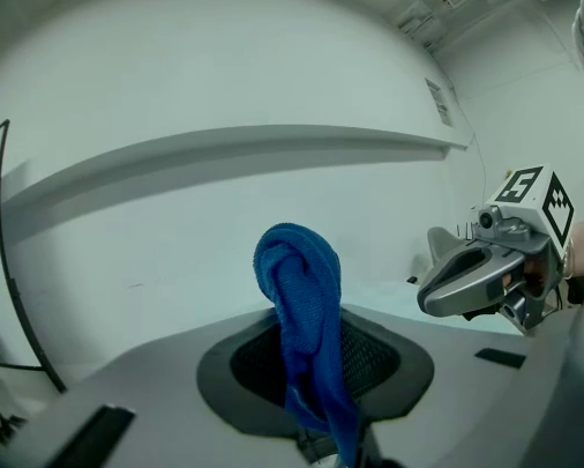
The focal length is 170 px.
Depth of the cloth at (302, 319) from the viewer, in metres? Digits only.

0.081

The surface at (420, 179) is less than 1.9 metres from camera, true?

Yes

